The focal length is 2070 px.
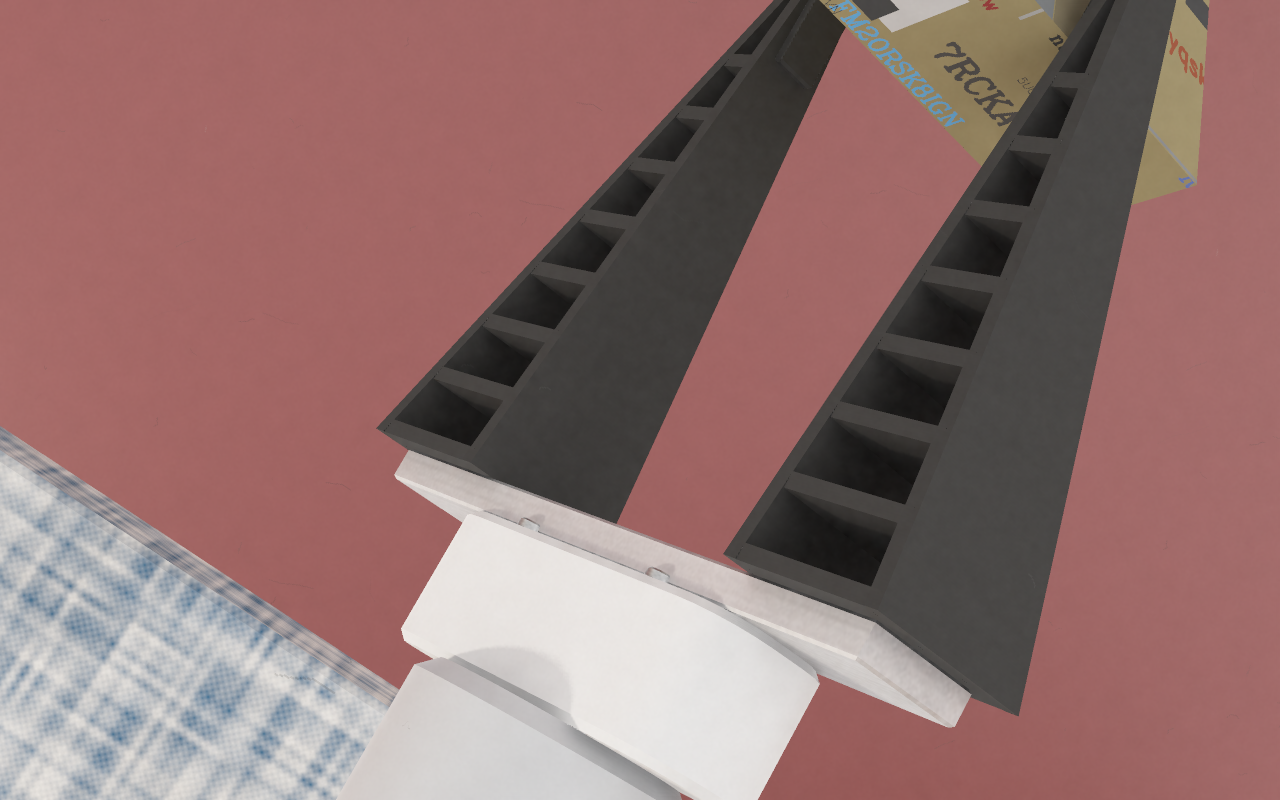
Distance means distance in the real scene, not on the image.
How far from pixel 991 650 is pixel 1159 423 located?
930mm

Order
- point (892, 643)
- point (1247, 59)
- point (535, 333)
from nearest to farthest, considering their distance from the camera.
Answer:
1. point (892, 643)
2. point (535, 333)
3. point (1247, 59)

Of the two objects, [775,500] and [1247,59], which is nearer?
[775,500]

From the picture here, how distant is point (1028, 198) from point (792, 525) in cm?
6.2

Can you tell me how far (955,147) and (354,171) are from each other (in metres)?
0.341

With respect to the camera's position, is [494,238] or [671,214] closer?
[671,214]

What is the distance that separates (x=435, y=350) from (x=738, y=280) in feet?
0.579

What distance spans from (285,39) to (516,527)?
0.892 meters

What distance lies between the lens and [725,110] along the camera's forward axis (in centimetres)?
35.7

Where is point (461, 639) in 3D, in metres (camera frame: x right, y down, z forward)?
(-0.028, 0.037, 0.319)

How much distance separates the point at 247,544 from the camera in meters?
1.174

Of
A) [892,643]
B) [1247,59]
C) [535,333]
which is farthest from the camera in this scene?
[1247,59]

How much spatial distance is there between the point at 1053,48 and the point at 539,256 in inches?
3.90

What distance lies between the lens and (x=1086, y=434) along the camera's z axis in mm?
1173

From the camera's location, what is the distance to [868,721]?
117.5 centimetres

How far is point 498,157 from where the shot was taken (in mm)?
1171

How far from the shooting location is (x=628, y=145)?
1.171 meters

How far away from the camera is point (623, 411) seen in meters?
0.355

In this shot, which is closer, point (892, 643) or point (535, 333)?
point (892, 643)

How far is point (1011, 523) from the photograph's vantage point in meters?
0.281

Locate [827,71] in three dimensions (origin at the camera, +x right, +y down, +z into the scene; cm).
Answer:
(10.6, -18.6, 117.0)

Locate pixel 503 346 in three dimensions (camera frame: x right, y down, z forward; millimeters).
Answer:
(-24, -9, 366)

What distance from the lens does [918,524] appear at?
267mm
